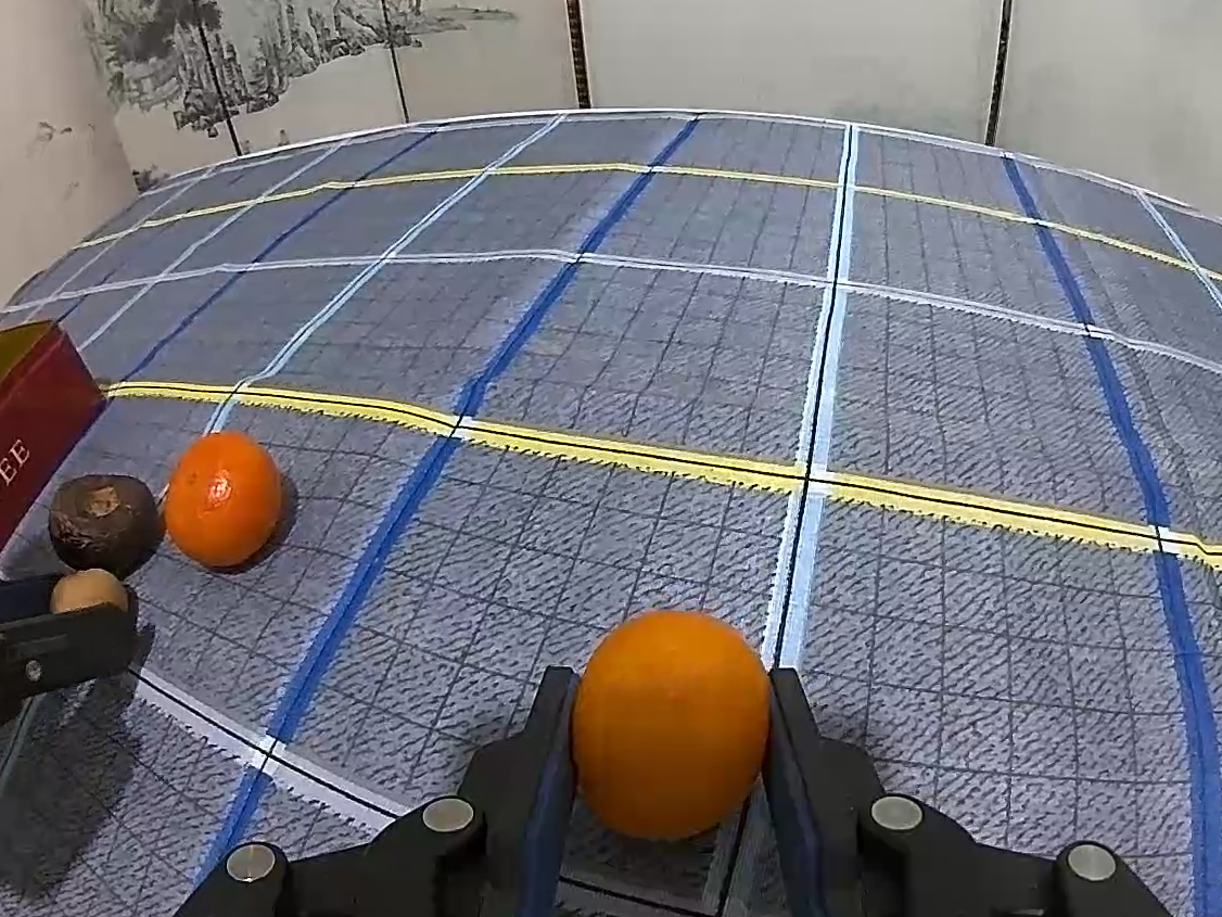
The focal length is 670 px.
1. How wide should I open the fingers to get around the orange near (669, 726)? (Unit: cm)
The orange near (669, 726) is approximately 3.0 cm in width.
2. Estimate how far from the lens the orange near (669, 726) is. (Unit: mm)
From where the picture was taken, the orange near (669, 726) is about 95 mm away.
